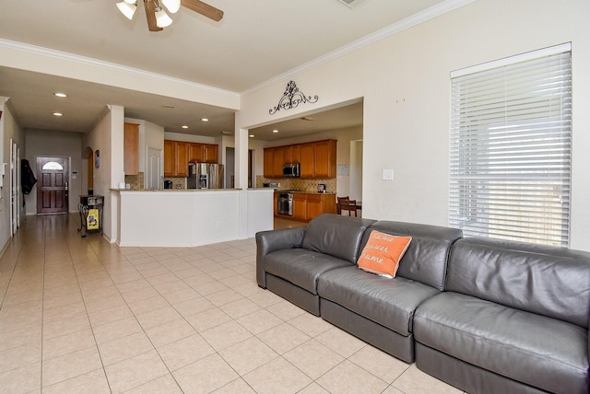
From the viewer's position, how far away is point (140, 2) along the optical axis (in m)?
2.78

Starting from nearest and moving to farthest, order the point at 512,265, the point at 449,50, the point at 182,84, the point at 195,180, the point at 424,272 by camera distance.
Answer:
1. the point at 512,265
2. the point at 424,272
3. the point at 449,50
4. the point at 182,84
5. the point at 195,180

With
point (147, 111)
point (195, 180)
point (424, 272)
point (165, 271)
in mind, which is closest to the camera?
point (424, 272)

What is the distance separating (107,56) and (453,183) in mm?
4580

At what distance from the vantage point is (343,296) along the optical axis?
87.7 inches

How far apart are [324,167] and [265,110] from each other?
3.12 m

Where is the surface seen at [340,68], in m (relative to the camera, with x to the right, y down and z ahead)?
(0.59, -1.66, 3.76)

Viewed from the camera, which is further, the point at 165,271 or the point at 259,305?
the point at 165,271

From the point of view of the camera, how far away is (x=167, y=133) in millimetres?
8156

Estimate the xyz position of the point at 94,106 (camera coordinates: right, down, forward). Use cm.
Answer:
(-372, -169, 541)

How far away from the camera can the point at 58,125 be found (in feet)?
24.9

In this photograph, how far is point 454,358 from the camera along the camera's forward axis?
5.49ft

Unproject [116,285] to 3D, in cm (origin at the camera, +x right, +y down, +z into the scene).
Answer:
(-200, 100, 327)

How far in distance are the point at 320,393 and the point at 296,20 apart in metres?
3.29

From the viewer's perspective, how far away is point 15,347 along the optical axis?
206 centimetres

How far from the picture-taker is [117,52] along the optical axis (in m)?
3.80

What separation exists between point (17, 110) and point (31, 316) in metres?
5.45

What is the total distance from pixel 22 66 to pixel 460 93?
199 inches

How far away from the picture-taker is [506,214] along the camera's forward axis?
8.27ft

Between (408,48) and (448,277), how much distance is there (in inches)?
91.8

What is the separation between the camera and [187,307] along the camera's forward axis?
2.74m

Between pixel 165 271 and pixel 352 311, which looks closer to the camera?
pixel 352 311

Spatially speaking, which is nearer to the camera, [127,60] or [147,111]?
[127,60]
